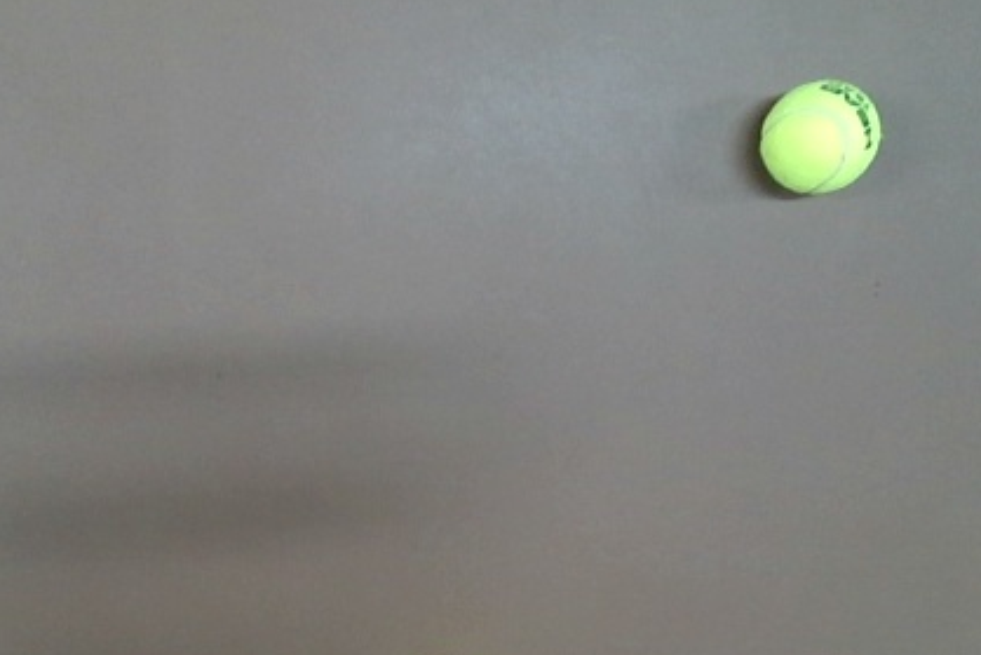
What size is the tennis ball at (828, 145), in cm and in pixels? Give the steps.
Physical size ≈ 6.4 cm
Endpoints: (781, 98), (857, 174)
Size in the image = √((857 - 781)² + (174 - 98)²) = 107 px
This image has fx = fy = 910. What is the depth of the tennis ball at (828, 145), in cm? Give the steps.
Distance from the camera = focal length · physical size / size in the image = 910 · 6.4 / 107 = 54.4 cm
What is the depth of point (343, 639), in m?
0.672
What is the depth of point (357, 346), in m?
0.627
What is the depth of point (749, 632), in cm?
65.7
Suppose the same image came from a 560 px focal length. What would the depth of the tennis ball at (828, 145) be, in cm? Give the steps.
Distance from the camera = focal length · physical size / size in the image = 560 · 6.4 / 107 = 33.5 cm
